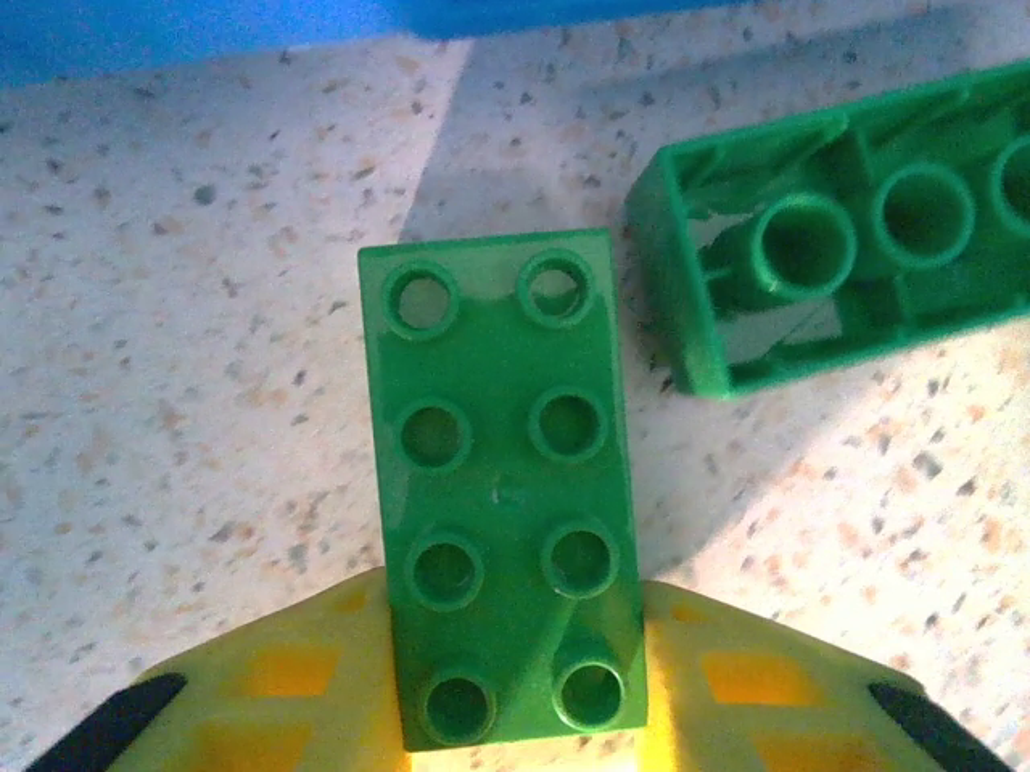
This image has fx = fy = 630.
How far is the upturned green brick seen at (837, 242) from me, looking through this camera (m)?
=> Depth: 0.08 m.
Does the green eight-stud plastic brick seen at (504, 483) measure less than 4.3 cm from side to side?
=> Yes.
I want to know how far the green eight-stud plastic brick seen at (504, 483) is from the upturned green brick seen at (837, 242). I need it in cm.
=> The distance is about 5 cm.
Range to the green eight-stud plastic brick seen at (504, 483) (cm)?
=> The green eight-stud plastic brick seen at (504, 483) sits about 8 cm away.
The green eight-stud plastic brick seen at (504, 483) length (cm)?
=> Roughly 6 cm.
